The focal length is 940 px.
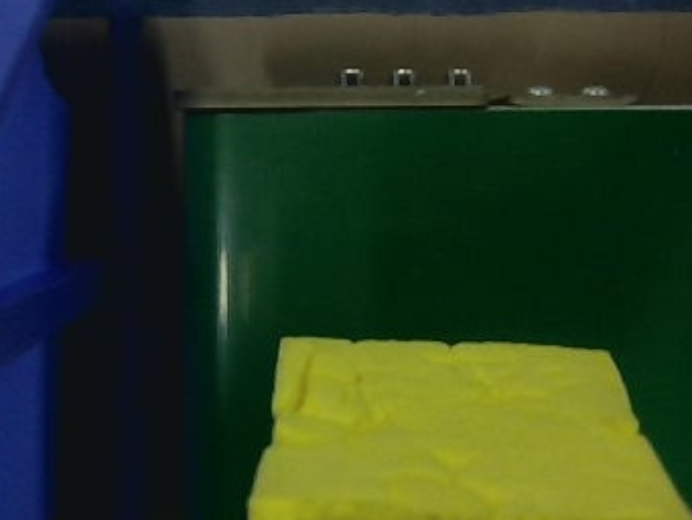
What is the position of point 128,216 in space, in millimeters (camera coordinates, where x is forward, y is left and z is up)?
(311, 71, 15)

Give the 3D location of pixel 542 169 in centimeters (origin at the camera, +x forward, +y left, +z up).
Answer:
(23.3, -4.9, 2.3)

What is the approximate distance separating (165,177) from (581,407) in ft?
0.669

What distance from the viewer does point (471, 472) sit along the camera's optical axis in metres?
0.118

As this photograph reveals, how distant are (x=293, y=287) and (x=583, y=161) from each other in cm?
8.0

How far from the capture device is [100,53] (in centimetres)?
30.5

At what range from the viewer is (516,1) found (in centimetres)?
29.8

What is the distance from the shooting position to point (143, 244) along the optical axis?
31.2 cm

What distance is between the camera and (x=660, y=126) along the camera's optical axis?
0.752 ft

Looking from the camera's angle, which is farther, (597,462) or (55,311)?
(55,311)

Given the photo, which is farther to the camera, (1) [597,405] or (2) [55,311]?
(2) [55,311]

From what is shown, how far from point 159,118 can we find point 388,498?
218 millimetres

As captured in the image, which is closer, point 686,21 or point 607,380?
point 607,380

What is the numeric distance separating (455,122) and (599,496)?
13.3cm

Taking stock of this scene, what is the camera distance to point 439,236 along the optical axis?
0.776ft

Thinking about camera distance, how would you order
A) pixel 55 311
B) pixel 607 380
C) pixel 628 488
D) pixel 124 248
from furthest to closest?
1. pixel 124 248
2. pixel 55 311
3. pixel 607 380
4. pixel 628 488

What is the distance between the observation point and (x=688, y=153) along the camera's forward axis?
0.230 metres

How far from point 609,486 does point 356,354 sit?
4.8 cm

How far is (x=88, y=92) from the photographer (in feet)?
1.006

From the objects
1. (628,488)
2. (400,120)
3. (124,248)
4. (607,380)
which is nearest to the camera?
(628,488)

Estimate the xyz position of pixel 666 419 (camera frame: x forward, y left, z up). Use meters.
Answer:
(0.240, -0.081, -0.040)

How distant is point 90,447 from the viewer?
0.320 meters

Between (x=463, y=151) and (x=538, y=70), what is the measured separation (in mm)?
83
